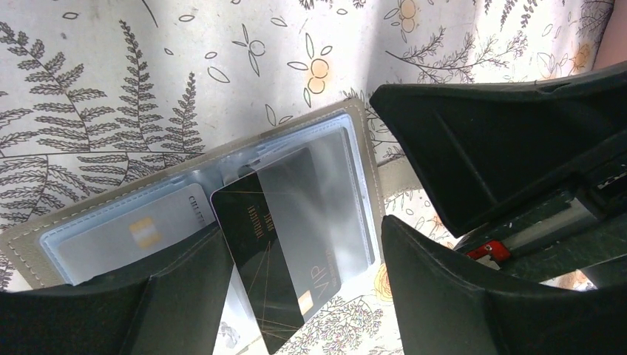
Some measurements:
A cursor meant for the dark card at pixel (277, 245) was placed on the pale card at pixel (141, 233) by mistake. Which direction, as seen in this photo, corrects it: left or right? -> right
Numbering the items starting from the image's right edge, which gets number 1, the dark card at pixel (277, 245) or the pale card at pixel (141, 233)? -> the dark card
